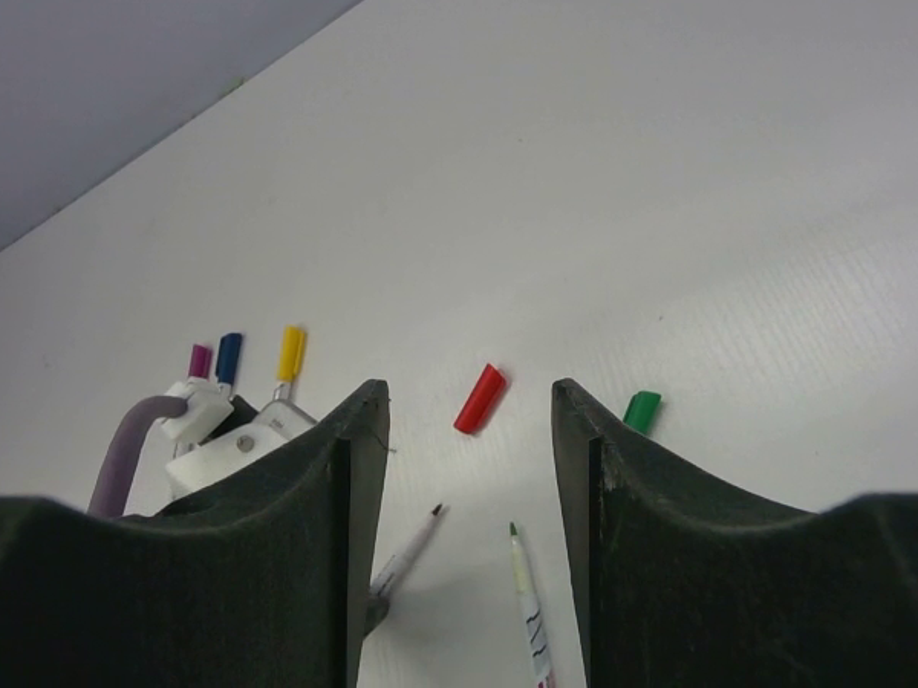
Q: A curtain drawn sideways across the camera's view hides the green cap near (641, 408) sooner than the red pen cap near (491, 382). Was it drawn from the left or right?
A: right
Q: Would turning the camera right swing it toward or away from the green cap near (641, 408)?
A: toward
